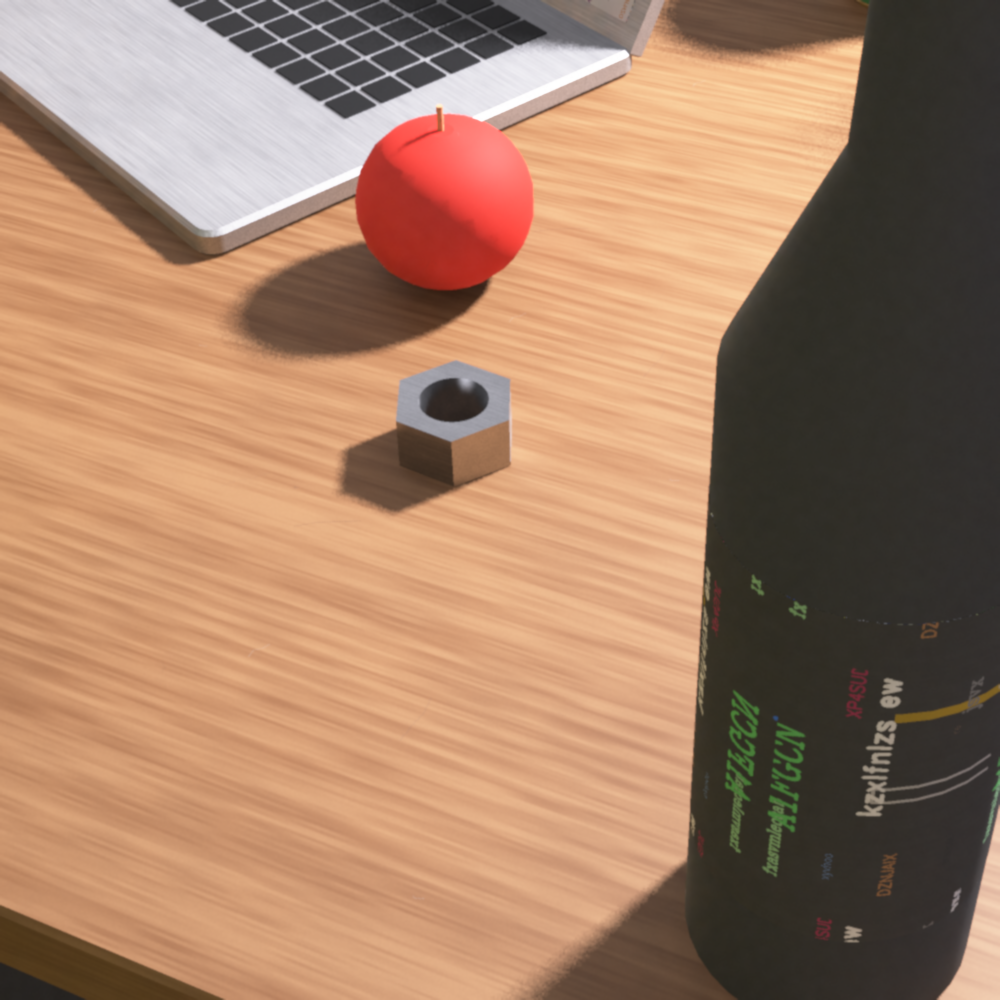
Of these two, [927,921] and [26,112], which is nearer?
[927,921]

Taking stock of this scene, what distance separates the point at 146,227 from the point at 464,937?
0.371m

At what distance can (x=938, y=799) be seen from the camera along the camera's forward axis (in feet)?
1.403

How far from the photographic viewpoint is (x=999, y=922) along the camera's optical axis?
0.511 m

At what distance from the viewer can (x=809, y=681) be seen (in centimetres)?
40.5

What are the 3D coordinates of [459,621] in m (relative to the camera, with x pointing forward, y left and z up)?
(0.601, 0.013, -0.038)

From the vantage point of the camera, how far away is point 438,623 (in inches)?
23.64

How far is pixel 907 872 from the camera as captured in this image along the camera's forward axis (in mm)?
444

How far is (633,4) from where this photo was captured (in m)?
0.843

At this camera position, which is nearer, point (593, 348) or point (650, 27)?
point (593, 348)

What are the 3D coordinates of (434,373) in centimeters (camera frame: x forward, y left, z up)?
(66.2, 2.3, 4.4)

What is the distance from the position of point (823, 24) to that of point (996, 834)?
46.9 cm

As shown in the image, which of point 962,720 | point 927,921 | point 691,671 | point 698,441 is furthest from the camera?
point 698,441

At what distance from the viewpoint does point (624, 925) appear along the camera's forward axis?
514 millimetres

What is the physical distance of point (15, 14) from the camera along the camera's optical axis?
0.886m

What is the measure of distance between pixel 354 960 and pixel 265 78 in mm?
454

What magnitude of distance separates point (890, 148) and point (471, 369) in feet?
1.086
